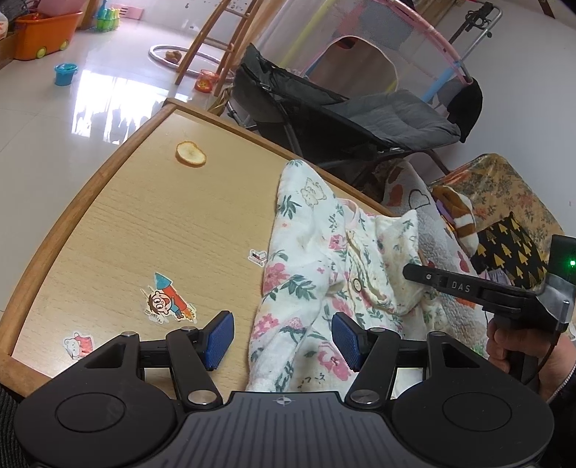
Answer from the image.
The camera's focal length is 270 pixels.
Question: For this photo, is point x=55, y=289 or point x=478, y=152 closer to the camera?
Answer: Point x=55, y=289 is closer to the camera.

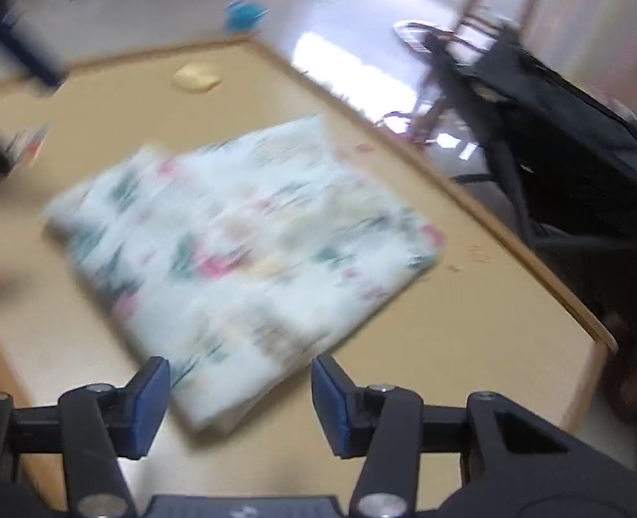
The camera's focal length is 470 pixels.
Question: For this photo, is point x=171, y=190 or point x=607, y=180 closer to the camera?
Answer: Point x=171, y=190 is closer to the camera.

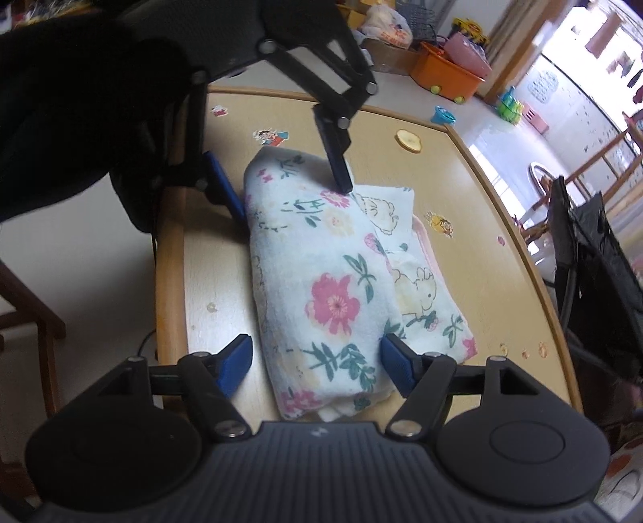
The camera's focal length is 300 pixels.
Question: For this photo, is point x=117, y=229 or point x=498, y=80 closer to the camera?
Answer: Point x=117, y=229 is closer to the camera.

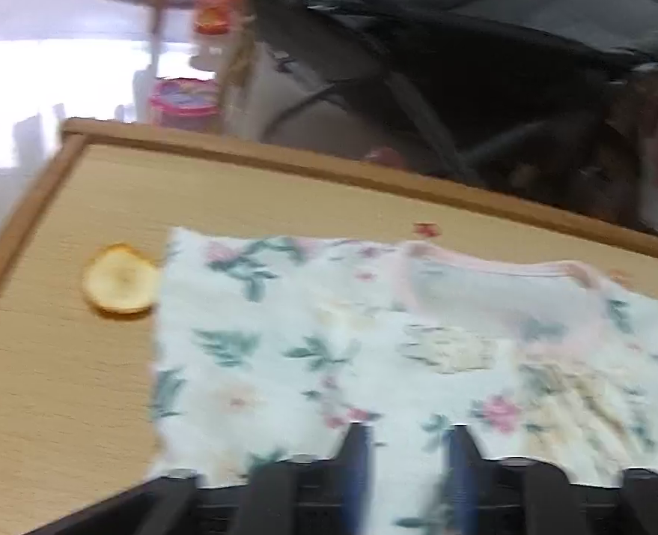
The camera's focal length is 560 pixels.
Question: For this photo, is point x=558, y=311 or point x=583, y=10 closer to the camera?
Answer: Point x=558, y=311 is closer to the camera.

